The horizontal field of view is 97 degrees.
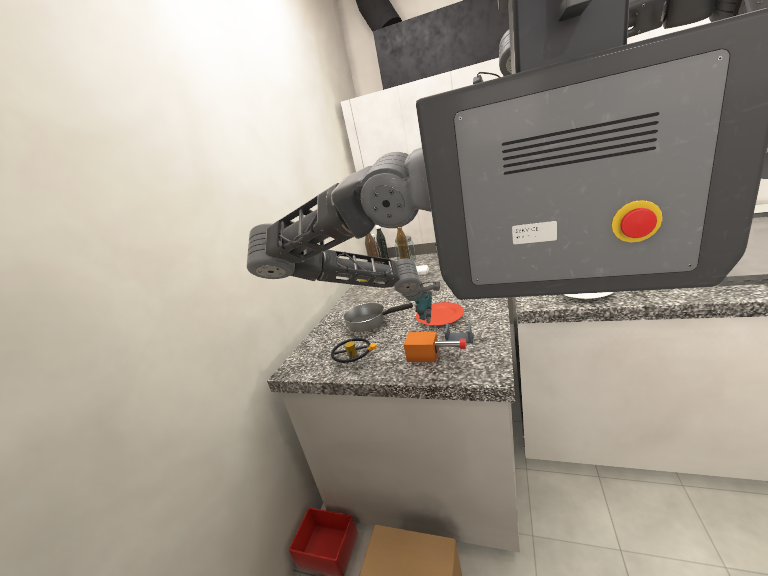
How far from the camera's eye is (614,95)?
34.2cm

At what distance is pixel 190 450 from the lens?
3.301ft

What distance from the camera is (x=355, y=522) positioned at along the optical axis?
149.1 cm

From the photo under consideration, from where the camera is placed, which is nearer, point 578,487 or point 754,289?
point 754,289

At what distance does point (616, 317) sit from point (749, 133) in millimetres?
952

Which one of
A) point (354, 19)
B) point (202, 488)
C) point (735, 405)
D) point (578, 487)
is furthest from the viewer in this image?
point (354, 19)

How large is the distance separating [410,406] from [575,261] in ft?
2.721

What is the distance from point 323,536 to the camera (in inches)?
59.30

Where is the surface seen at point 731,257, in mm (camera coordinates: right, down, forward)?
(379, -33, 371)

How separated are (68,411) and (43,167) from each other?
1.724 feet

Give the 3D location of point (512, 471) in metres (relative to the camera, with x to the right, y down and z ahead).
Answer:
(0.418, 0.597, 1.109)

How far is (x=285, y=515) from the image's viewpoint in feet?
4.561

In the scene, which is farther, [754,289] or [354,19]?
[354,19]

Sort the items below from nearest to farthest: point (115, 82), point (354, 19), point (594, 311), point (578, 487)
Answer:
point (115, 82), point (594, 311), point (578, 487), point (354, 19)

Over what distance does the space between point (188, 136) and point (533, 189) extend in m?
1.100

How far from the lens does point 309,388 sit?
118.8 cm

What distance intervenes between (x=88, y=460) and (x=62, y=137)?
28.56 inches

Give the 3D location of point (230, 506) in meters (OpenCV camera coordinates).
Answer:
(-0.509, 0.725, 1.131)

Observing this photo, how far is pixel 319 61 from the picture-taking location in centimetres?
192.8

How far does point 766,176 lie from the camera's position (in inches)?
16.51

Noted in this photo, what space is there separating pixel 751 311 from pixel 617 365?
0.414 m

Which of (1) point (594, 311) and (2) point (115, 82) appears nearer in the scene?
(2) point (115, 82)

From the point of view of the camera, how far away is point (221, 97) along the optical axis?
121.4cm
